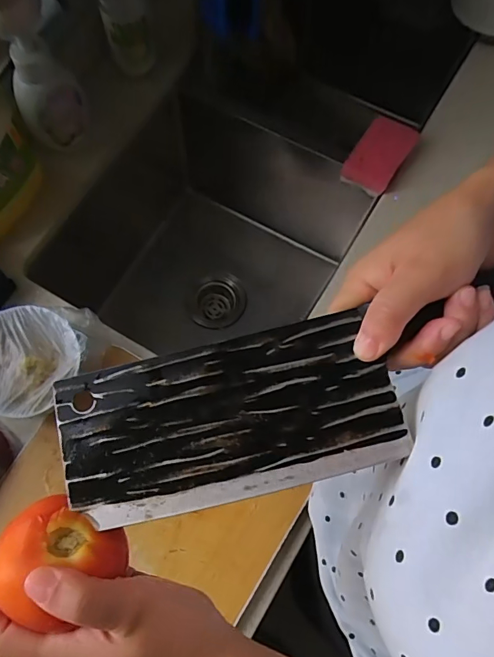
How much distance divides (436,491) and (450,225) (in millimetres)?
135

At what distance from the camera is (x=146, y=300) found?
0.806 metres

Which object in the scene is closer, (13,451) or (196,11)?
(13,451)

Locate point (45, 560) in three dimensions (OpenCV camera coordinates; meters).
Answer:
(-0.095, 0.109, 0.184)

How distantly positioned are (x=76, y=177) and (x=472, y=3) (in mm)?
585

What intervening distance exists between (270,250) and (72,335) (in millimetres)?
494

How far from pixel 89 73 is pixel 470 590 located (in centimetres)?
73.5

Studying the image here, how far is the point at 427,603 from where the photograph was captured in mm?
171

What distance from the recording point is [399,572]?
0.609ft

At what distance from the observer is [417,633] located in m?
0.171

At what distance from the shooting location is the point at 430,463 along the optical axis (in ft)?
0.675

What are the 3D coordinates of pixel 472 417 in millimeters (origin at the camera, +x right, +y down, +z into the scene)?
(100, 42, 201)

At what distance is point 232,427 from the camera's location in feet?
0.754

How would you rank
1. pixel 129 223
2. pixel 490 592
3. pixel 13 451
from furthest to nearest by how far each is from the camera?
pixel 129 223 > pixel 13 451 > pixel 490 592

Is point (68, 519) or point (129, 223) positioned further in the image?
point (129, 223)

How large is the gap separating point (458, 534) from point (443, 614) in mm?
32

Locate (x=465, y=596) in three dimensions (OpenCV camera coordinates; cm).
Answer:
(8.5, 10.5, 16.3)

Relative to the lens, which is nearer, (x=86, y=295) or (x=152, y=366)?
(x=152, y=366)

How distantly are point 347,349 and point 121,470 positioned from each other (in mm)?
140

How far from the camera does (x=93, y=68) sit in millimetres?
652

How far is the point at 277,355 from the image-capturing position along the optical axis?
24.8 cm

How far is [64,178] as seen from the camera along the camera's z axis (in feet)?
2.019

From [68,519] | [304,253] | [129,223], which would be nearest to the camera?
[68,519]
